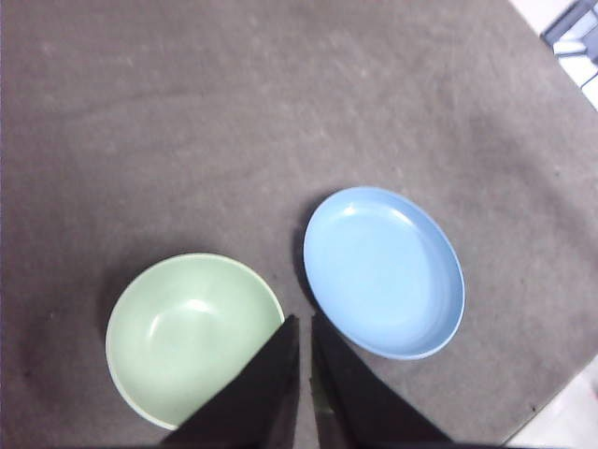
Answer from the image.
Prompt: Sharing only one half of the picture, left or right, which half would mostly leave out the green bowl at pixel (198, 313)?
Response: Right

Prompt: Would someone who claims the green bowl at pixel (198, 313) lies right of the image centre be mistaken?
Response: Yes

